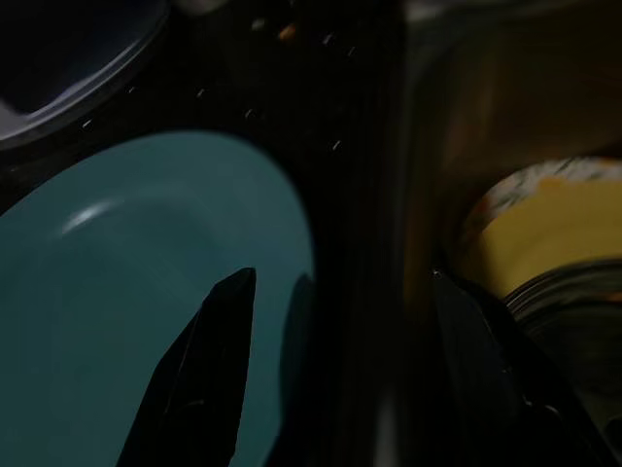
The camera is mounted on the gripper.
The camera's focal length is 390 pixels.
- I'm trying to tell which is farther from the camera, the point at (397, 146) or the point at (362, 246).
- the point at (397, 146)
- What's the distance to the point at (535, 181) from the camera position?
- 369 mm
- Say whether the point at (89, 64) is located less than 700 mm from the camera that shot this. (yes/no)
- yes
- Of the point at (509, 161) and the point at (121, 152), which has the smaller depth?
- the point at (121, 152)
- What's the spatial distance between the point at (509, 161) and the point at (89, 64)?
- 376 mm
- From this vantage point, how far off is the point at (63, 219)?
- 211 mm
